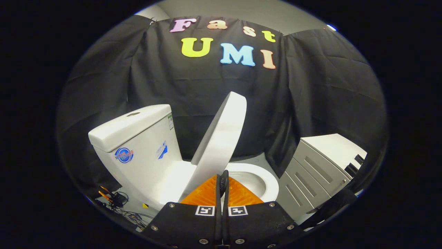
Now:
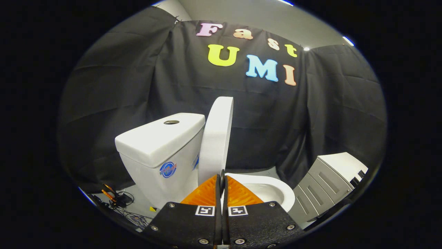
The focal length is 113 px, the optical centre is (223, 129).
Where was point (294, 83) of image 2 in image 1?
[273, 67]
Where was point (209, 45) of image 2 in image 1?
[182, 39]
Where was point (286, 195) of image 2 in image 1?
[268, 184]
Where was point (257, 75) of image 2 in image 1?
[232, 61]
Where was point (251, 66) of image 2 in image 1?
[225, 54]
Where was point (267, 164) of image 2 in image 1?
[255, 151]
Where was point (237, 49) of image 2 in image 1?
[211, 39]
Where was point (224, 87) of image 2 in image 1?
[199, 77]
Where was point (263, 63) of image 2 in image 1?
[238, 50]
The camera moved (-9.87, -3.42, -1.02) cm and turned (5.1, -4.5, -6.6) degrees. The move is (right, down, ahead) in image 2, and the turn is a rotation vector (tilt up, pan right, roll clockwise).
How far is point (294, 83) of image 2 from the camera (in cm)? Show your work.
In image 1: (273, 67)
Lens distortion: too large to triangulate
Depth ≈ 109.8 cm
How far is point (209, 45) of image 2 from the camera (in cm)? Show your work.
In image 1: (182, 39)
Lens distortion: too large to triangulate
Depth ≈ 90.5 cm
